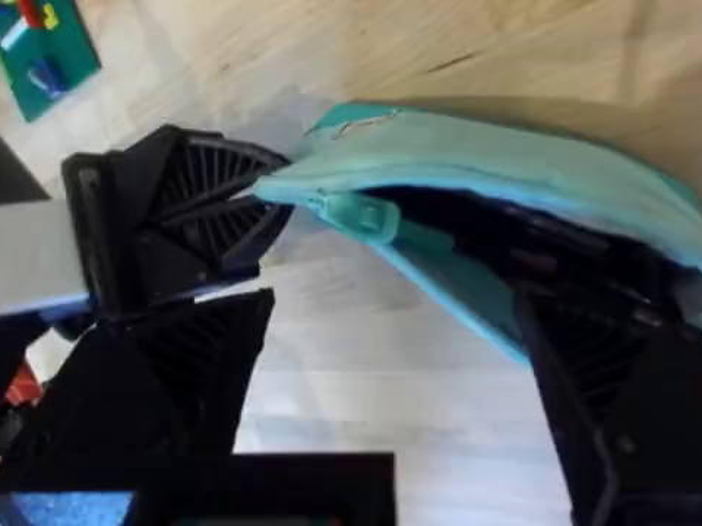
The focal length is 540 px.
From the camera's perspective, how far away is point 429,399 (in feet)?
1.23

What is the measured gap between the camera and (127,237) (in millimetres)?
306

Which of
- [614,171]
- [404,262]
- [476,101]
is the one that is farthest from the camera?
[476,101]

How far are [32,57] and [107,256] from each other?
334mm

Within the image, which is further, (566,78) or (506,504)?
(506,504)

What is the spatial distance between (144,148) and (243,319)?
0.567 ft

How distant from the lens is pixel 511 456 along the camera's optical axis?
349 millimetres

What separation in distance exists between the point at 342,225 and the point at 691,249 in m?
0.14

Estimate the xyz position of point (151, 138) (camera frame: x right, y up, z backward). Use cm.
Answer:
(-10.7, 6.8, -29.5)

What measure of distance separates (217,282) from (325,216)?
0.09 meters

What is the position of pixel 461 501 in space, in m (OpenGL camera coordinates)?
(0.081, -0.176, -0.391)

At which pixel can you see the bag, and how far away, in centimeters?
[528, 168], 19.6 centimeters

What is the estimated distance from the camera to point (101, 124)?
1.629 feet

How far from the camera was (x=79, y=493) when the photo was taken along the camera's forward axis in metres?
0.10

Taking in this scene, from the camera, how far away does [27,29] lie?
0.51m

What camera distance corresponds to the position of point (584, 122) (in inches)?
9.90

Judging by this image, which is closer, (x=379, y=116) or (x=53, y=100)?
(x=379, y=116)

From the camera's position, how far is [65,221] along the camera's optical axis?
313mm
